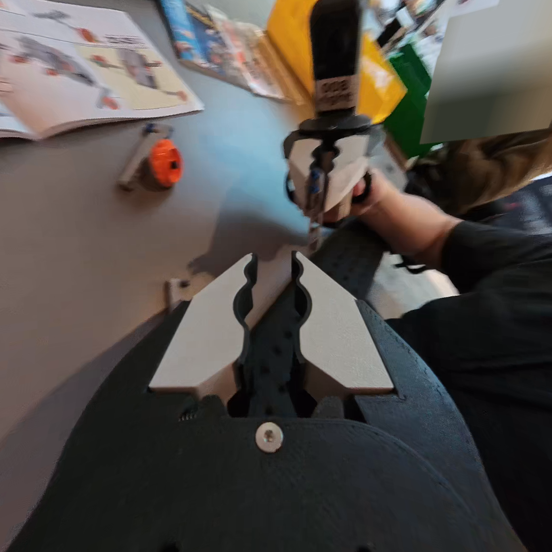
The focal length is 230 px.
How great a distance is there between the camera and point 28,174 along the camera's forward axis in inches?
6.55

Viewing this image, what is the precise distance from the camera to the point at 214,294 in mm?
99

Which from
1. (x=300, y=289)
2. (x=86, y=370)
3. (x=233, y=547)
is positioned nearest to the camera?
(x=233, y=547)

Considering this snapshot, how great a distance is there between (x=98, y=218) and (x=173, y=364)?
174 millimetres

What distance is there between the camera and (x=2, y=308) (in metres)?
0.139

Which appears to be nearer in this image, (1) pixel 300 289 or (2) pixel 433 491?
(2) pixel 433 491

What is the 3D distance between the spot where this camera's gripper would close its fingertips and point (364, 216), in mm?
283

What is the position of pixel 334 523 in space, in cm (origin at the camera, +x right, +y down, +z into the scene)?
(1.0, 4.2, 3.9)

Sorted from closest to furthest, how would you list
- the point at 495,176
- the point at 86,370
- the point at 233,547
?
1. the point at 233,547
2. the point at 86,370
3. the point at 495,176

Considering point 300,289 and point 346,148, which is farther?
point 346,148

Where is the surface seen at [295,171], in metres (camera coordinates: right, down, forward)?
(0.016, -0.083, 0.184)

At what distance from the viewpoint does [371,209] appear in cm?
35.7

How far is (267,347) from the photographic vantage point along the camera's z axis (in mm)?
211

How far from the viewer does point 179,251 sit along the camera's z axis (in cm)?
21.3

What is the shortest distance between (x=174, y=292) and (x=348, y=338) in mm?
158

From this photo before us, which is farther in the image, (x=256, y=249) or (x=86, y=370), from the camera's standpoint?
(x=256, y=249)

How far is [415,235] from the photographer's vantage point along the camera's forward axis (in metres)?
0.399

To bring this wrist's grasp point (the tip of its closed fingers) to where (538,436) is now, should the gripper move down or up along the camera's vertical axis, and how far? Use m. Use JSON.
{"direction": "down", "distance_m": 0.150}

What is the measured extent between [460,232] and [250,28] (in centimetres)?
52.6

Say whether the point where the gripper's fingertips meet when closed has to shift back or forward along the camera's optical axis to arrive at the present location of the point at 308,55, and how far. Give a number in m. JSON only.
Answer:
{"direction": "forward", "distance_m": 0.299}

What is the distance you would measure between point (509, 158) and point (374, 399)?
109.4 centimetres

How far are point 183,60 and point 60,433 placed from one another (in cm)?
40.0

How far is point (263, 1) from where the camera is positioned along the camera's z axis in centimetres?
51.1

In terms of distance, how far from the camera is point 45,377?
14.0 cm

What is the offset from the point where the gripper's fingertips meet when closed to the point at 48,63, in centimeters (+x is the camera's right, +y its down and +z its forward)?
(-18.6, -16.0, 3.8)

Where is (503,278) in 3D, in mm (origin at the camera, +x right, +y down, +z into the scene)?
(303, 3, 308)

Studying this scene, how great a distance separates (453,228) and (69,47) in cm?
53.7
